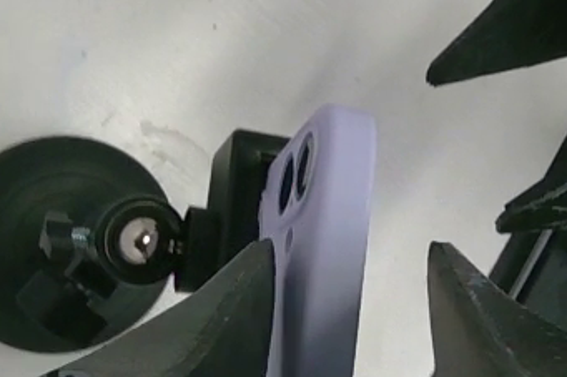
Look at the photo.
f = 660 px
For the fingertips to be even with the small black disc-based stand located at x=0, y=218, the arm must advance 0.106 metres.
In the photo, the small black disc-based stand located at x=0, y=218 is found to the left of the gripper.
